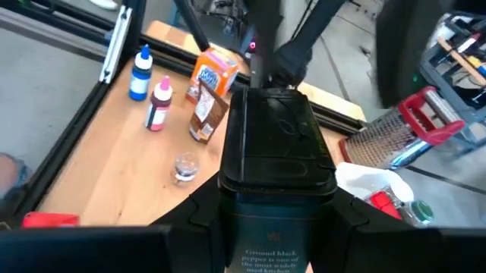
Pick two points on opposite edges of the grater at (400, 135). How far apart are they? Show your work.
Real size ~ 12.3 cm
Edges: (386, 113), (415, 158)
Apparent size = sqrt((415 - 386)**2 + (158 - 113)**2) = 54 px
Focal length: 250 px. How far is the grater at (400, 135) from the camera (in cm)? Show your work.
Depth = focal length * real size / apparent size = 250 * 12.3 / 54 = 56.9 cm
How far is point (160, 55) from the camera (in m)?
0.58
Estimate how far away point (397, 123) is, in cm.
56.4
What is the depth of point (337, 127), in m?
0.72
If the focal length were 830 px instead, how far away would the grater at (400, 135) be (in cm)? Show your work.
Depth = focal length * real size / apparent size = 830 * 12.3 / 54 = 189.1 cm
